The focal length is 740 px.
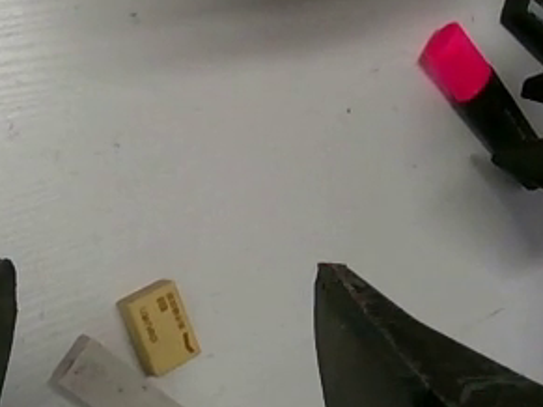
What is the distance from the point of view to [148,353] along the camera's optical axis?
0.280 m

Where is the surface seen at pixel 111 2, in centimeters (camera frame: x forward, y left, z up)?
(28.5, 6.4, 8.0)

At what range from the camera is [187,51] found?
0.305 metres

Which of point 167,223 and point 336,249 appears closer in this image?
point 167,223

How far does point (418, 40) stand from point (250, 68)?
0.105 m

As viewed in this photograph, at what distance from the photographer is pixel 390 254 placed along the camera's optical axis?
36.8cm

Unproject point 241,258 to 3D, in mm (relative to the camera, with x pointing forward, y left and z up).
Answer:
(319, 13, -24)

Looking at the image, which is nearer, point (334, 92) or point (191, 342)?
point (191, 342)

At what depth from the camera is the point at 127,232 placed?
0.946 feet

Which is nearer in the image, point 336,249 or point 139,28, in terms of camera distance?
point 139,28

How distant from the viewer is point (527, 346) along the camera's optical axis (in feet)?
1.392

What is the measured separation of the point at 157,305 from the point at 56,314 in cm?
3.9

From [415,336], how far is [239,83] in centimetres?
22.9

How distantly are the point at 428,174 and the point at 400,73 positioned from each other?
53 mm

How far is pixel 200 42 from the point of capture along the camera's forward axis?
0.309 metres

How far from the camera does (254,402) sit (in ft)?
1.055

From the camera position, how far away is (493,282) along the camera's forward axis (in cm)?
41.0

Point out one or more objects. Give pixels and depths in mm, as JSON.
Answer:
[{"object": "white eraser", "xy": [118, 392], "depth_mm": 274}, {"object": "tan eraser", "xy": [159, 325], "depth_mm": 283}]
